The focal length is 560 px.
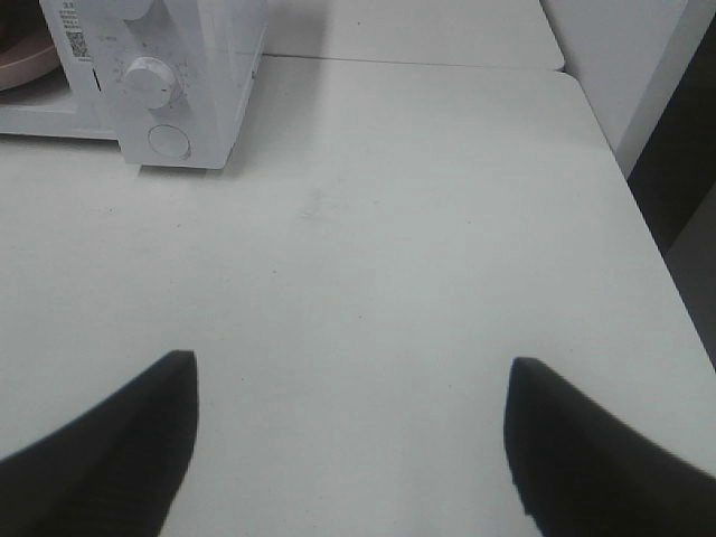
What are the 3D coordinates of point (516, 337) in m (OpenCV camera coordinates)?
(0.120, 0.068, 0.426)

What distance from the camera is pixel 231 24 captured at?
51.6cm

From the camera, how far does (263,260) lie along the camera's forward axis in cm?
46.8

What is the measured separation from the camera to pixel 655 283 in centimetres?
47.0

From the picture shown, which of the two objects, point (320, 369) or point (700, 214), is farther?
point (700, 214)

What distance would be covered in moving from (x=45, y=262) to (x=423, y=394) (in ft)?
1.050

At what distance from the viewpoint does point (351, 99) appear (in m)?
0.639

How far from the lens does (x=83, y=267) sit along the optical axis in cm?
45.5

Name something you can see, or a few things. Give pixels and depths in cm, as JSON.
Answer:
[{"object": "microwave", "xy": [169, 78], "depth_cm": 44.7}]

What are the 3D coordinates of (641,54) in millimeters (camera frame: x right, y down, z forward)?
(279, -190, 556)

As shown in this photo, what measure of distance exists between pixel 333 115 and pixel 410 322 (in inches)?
11.10

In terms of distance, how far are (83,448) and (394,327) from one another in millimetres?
360

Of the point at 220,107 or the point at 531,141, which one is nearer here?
the point at 220,107

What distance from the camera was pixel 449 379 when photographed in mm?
399

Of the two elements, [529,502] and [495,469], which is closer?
[529,502]

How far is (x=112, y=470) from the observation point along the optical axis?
0.072m

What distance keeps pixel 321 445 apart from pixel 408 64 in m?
0.495

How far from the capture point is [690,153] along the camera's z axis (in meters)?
1.110
